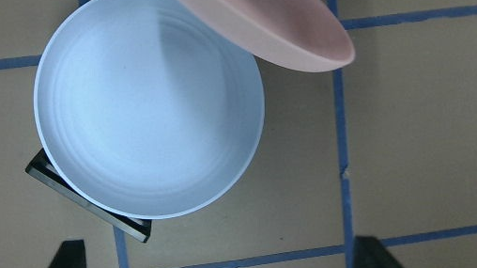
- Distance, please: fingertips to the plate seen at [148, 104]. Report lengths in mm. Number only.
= 256
